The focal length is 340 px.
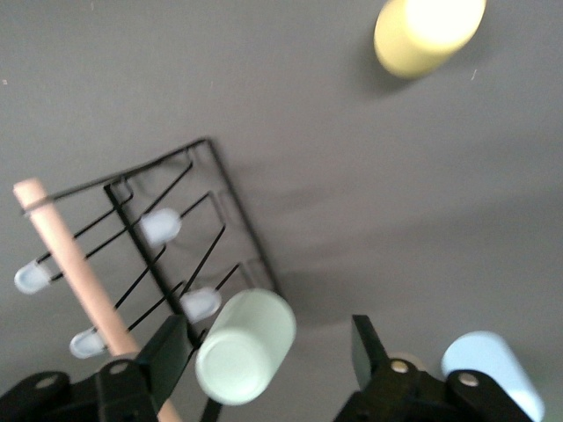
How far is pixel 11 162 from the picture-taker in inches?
15.06

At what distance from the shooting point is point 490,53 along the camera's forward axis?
0.32 meters

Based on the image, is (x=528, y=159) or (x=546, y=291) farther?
(x=546, y=291)

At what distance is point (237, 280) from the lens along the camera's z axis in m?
0.41

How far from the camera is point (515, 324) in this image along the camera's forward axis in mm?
401

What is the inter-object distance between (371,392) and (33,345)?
521 mm

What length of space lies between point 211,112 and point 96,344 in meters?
0.24

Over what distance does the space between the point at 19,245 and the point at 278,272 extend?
1.040 ft

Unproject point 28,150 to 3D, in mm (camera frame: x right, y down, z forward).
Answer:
(-286, -69, 378)

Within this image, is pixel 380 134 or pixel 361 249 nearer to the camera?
pixel 380 134

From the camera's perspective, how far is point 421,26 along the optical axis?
24.9 cm

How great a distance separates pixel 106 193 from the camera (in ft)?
1.26

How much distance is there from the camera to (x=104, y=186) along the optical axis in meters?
0.38

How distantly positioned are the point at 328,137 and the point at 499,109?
17.1cm

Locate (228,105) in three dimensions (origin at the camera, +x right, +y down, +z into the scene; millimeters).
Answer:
(-58, -111, 352)

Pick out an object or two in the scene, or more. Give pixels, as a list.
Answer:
- light blue cup [493, 370]

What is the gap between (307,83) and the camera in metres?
0.34
